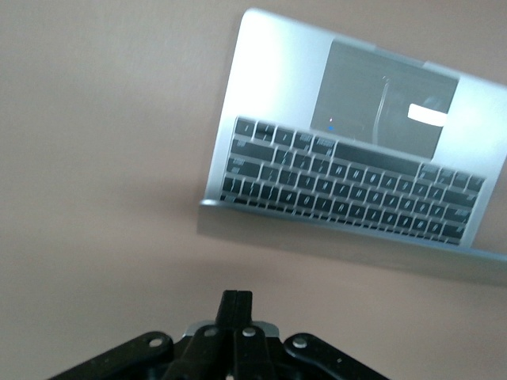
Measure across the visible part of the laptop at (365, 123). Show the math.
Physical size ≈ 17.9 cm
Endpoints: (342, 229), (382, 49)
Size in the image = √((382 − 342)² + (229 − 49)²) = 184 px
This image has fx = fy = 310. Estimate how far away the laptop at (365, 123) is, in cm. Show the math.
Distance = focal length × physical size / size in the image = 310 × 17.9 / 184 = 30.2 cm
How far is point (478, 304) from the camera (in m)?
0.366
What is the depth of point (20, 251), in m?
0.293
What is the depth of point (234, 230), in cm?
31.3
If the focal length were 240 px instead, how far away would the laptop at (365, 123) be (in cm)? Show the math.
Distance = focal length × physical size / size in the image = 240 × 17.9 / 184 = 23.3 cm
